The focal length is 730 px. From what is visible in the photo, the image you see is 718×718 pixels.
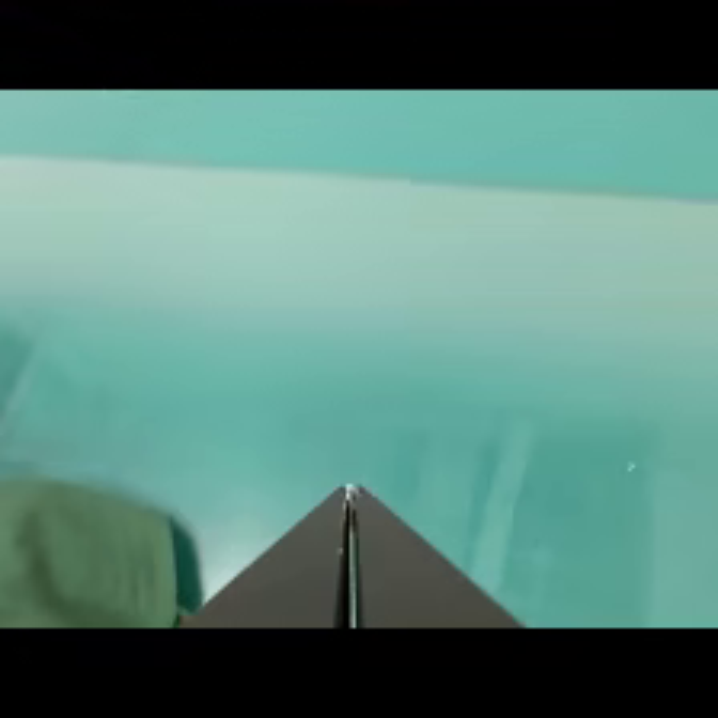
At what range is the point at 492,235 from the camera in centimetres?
65.5

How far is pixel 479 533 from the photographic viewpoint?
551 mm

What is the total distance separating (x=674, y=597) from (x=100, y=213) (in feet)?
2.029

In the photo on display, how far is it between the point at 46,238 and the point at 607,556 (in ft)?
1.966

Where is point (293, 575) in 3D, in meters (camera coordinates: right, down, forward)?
(-0.003, 0.029, 0.120)

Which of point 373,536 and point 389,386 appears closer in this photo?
point 373,536

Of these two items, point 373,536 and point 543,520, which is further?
point 543,520

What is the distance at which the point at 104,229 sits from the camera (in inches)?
29.21

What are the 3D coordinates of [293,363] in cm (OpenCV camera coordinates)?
(-1.6, -3.0, 63.8)

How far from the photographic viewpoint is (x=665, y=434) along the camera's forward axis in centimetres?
55.4

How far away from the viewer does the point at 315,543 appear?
0.134 metres

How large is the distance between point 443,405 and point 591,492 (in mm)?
130

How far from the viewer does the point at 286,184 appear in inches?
28.51

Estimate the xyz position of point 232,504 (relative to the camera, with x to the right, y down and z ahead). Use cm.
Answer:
(-6.4, 8.5, 59.1)

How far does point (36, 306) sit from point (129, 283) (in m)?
0.095

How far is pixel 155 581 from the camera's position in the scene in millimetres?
552

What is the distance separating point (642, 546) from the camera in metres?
0.522

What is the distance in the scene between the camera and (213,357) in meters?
0.653

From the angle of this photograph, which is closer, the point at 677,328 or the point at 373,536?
the point at 373,536

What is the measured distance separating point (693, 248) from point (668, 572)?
27.6 cm

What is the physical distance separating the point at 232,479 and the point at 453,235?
0.963 feet
